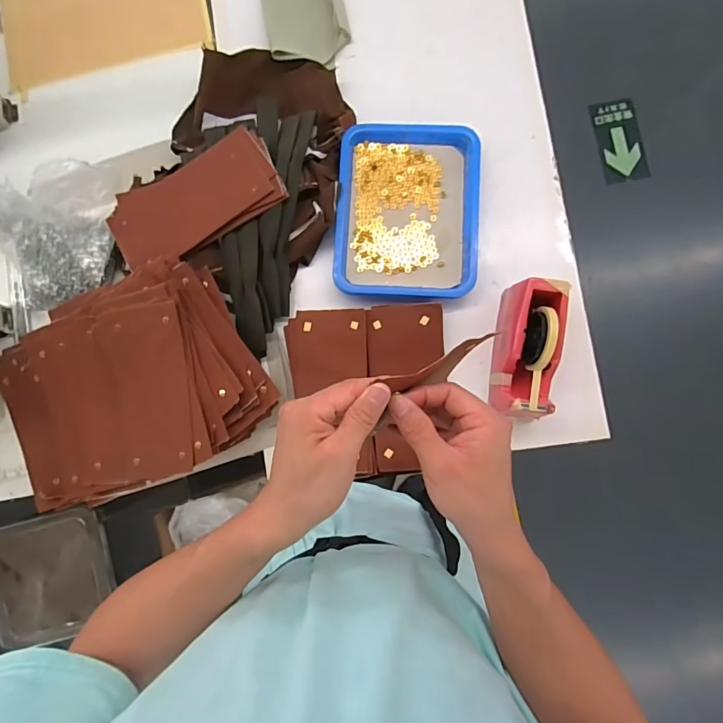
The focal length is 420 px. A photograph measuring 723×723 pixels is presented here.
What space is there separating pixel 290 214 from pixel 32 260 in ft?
1.41

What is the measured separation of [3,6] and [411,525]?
115.5 centimetres

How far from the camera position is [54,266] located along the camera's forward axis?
65.5cm

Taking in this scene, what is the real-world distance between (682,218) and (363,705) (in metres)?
1.65

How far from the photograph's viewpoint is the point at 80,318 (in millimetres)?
607

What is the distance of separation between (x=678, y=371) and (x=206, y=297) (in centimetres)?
187.2

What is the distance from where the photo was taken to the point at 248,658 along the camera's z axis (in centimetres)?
26.1

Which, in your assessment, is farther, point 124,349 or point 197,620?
point 124,349

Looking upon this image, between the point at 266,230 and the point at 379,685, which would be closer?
the point at 379,685

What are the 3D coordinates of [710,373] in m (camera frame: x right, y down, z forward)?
(1.331, 0.049, 1.705)

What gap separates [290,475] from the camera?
28.6 centimetres

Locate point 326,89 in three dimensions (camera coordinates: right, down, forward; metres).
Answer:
(-0.060, -0.446, 0.697)

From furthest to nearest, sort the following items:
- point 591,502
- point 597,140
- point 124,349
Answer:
point 591,502
point 597,140
point 124,349

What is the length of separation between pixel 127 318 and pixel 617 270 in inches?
63.94

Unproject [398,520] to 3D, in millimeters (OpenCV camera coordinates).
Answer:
(43, 191, 506)

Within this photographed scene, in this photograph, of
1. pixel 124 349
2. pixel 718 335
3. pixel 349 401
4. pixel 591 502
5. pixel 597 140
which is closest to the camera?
pixel 349 401

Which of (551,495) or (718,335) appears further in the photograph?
(551,495)

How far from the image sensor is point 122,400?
0.60m

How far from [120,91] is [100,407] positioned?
1.960 feet

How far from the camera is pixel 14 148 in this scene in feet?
2.47

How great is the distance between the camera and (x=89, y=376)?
613 mm

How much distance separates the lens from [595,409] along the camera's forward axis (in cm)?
66.9

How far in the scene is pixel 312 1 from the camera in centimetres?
70.6
